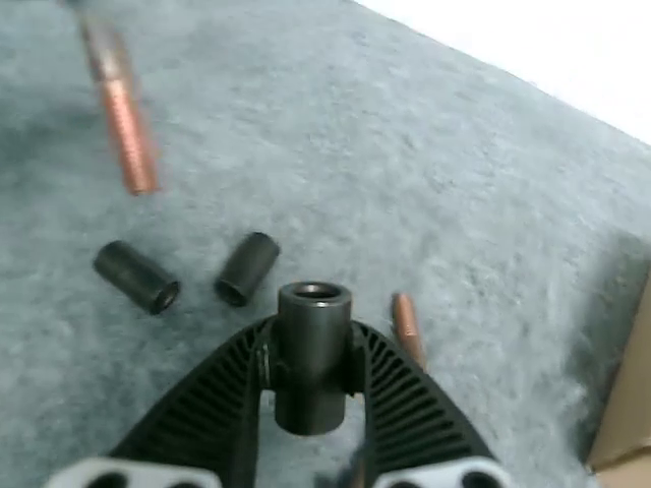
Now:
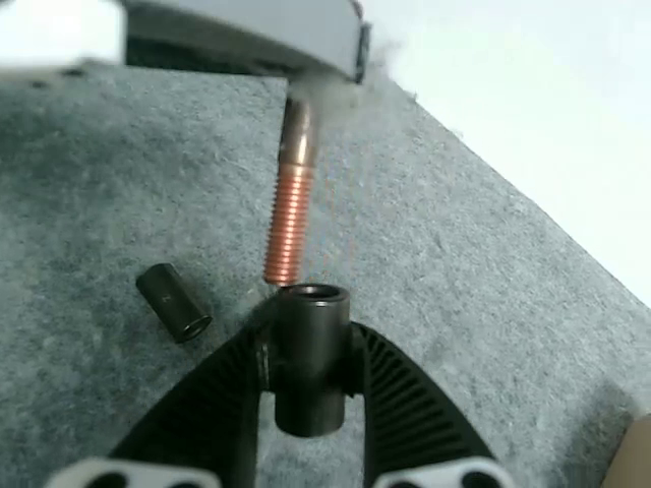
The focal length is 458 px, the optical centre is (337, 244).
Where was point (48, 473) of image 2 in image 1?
[51, 469]
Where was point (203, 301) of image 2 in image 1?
[168, 267]
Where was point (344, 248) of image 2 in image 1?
[308, 175]
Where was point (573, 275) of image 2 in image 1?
[563, 135]
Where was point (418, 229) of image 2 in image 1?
[384, 134]
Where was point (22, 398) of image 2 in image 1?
[9, 406]
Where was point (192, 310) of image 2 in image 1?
[158, 279]
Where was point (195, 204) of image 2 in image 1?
hidden
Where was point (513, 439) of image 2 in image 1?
[524, 317]
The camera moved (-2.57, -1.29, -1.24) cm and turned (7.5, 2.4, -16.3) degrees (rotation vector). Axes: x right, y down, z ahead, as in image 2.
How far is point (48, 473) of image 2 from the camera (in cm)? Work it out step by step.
In image 1: (51, 469)
Lens distortion: small
Corrected for the turn = (51, 469) rotated by (-7.5, -2.4, 16.3) degrees = (-63, 452)
Parallax in x = -63 - 48 = -111 px
Pixels from centre = -63 - 337 = -400 px
Depth = (focal length · move right - pixels from centre · move ahead) / parallax = (458 · (-2.57) - (-400) · (-1.24)) / (-111) = (-1177.06 - 496) / (-111) = -1673.06 / (-111) = 15.1 cm
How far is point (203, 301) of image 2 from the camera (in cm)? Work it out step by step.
In image 1: (168, 267)
Lens distortion: small
Corrected for the turn = (168, 267) rotated by (-7.5, -2.4, 16.3) degrees = (136, 275)
Parallax in x = 136 - 203 = -67 px
Pixels from centre = 136 - 337 = -201 px
Depth = (focal length · move right - pixels from centre · move ahead) / parallax = (458 · (-2.57) - (-201) · (-1.24)) / (-67) = (-1177.06 - 249.24) / (-67) = -1426.3 / (-67) = 21.3 cm
